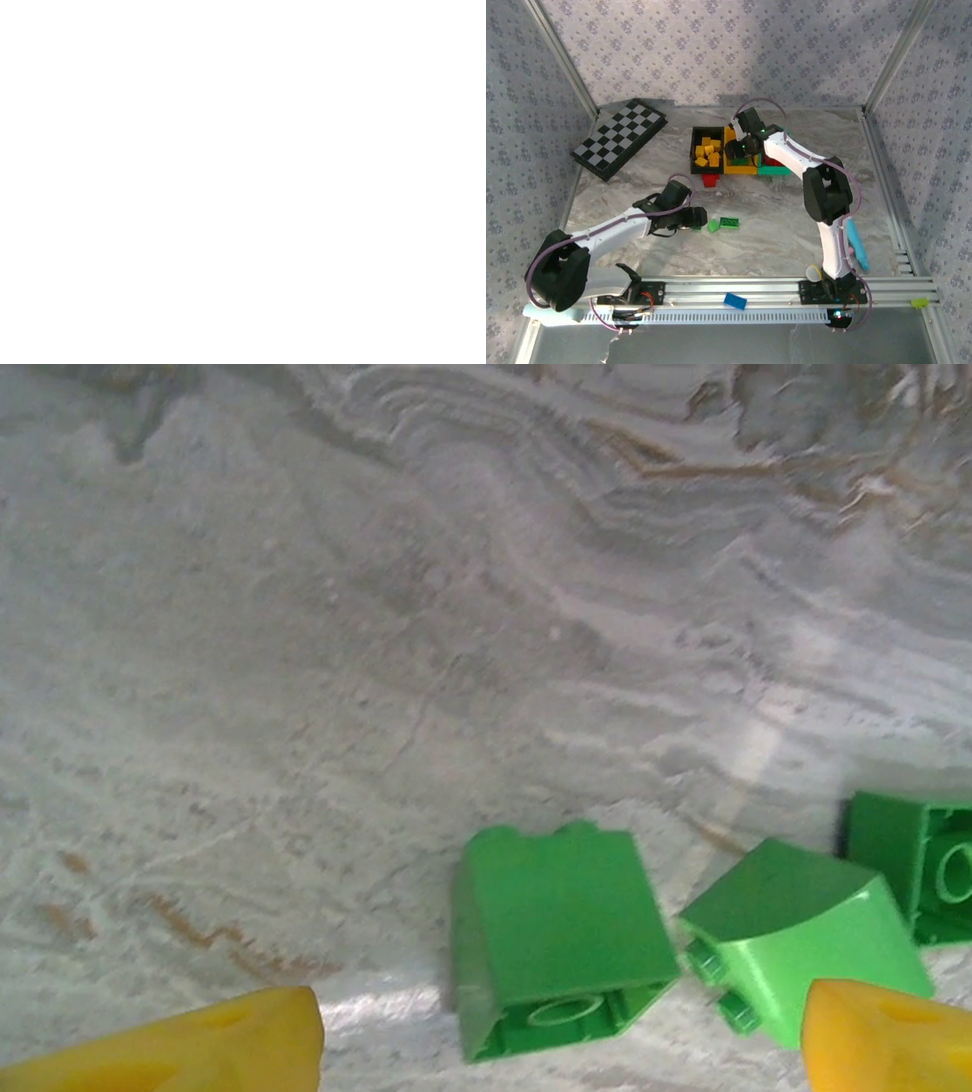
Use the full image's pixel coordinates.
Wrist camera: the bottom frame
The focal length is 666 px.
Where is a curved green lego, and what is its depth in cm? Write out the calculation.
Pixel: (794, 930)
Edges: (702, 979), (894, 899)
Apparent span = sqrt((894 - 702)^2 + (979 - 899)^2) = 208 px
Physical span: about 3.9 cm
Distance = focal length * physical span / apparent span = 666 * 3.9 / 208 = 12.5 cm
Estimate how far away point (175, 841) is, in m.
0.107
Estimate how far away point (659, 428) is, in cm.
12.8
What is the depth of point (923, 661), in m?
0.159
